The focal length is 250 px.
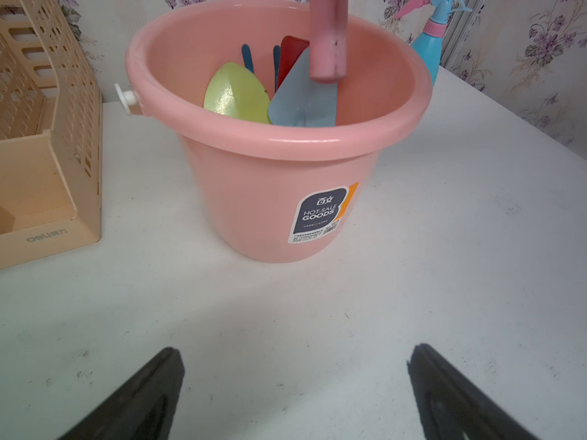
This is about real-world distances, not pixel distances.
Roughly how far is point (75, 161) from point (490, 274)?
0.496m

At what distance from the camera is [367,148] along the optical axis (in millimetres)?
136

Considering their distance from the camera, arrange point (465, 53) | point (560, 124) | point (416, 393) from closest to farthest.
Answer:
1. point (416, 393)
2. point (560, 124)
3. point (465, 53)

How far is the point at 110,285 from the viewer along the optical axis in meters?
0.258

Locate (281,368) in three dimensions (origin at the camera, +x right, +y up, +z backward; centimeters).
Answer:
(-1.1, -12.7, -22.7)

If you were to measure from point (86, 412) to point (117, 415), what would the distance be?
0.205 metres

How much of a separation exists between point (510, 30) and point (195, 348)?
0.890m

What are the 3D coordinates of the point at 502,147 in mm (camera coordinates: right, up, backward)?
(396, 129, -458)

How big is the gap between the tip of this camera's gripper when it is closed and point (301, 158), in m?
0.086

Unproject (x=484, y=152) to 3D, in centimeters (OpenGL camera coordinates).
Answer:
(34.8, 11.6, -44.3)

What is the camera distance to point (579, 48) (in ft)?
1.620

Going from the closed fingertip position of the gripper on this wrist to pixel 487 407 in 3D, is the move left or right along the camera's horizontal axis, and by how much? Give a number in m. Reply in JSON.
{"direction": "right", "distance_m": 0.048}

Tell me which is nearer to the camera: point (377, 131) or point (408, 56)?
point (377, 131)

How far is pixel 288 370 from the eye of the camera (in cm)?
22.6

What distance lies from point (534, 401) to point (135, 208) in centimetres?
46.4

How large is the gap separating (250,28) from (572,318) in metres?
0.462

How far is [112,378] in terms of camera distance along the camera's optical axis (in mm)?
214

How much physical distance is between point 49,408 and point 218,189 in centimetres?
21.2

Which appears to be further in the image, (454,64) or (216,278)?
(454,64)

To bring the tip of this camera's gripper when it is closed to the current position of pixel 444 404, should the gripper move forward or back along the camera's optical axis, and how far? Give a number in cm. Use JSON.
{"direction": "back", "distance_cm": 2.1}

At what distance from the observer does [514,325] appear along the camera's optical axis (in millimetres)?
265

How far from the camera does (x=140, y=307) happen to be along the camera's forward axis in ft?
0.813

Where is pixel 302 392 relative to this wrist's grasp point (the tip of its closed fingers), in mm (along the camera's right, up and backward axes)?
(7, -92, -122)

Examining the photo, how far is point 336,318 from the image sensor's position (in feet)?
0.838

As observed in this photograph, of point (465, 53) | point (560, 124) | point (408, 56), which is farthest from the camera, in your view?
point (465, 53)

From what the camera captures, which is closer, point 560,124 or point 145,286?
point 145,286

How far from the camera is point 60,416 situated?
198 mm
